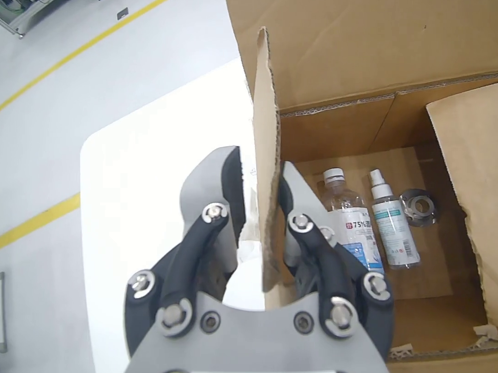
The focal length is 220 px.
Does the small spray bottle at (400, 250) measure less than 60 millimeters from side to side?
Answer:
yes
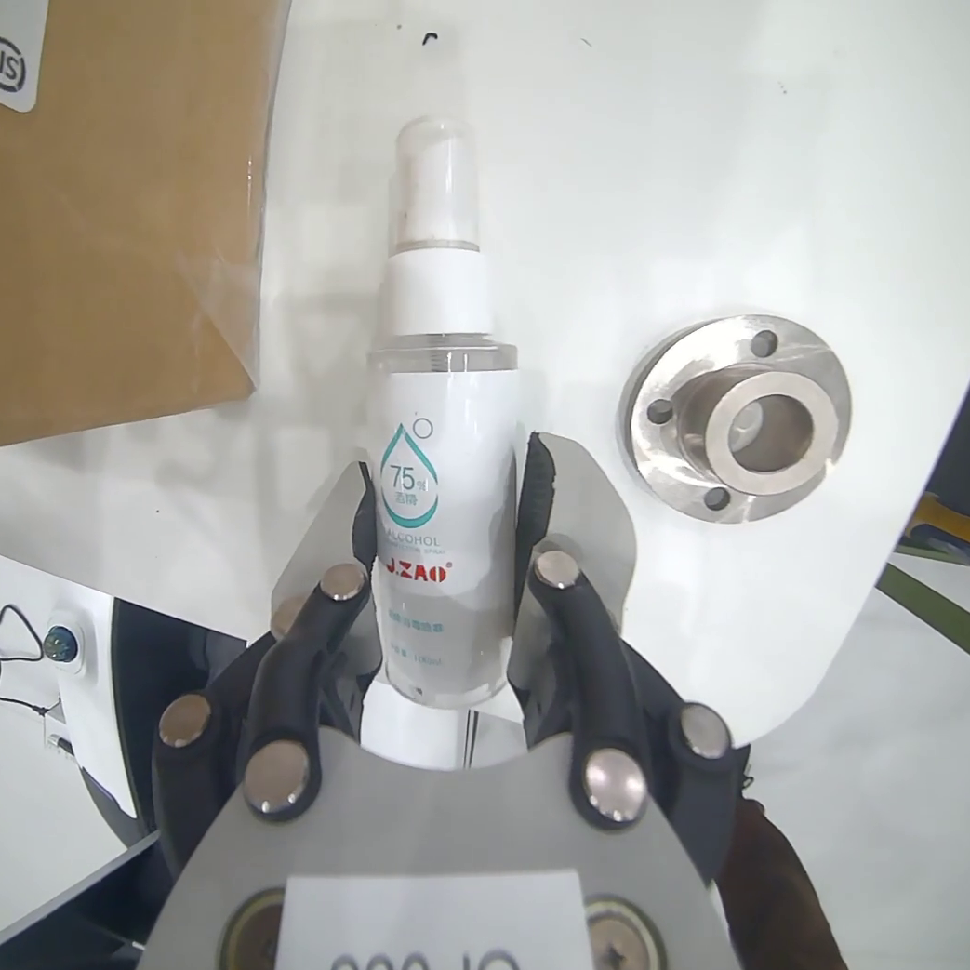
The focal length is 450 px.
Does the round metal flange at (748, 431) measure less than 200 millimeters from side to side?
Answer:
yes
